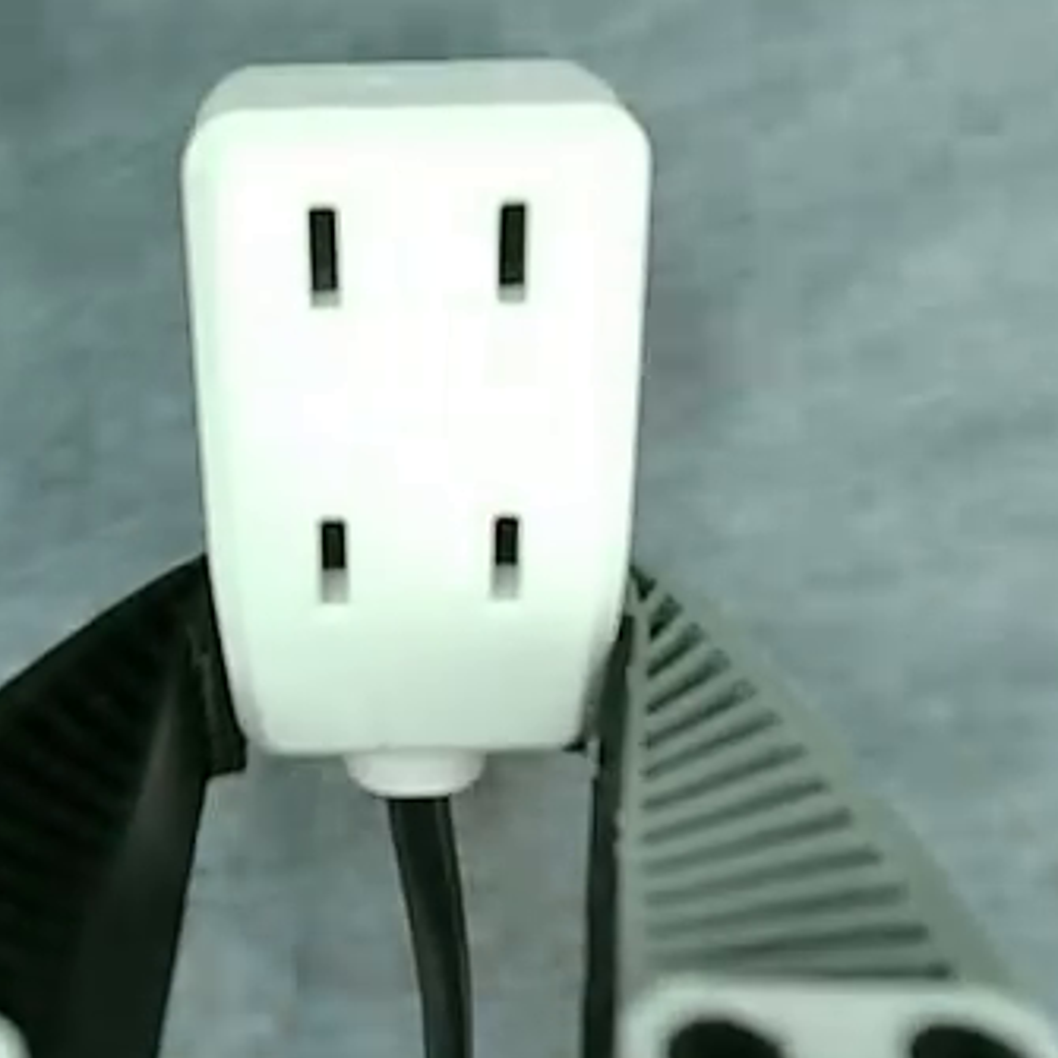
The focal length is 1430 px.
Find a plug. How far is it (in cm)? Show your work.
Position in the image: (415, 232)
Opposite edges: (200, 427), (633, 427)
Span in the image = 633 - 200 = 433 px
Physical span ≈ 3.1 cm
Depth = focal length × physical span / span in the image = 1430 × 3.1 / 433 = 10.2 cm
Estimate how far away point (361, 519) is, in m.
0.105
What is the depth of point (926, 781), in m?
0.137
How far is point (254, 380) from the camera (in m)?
0.100
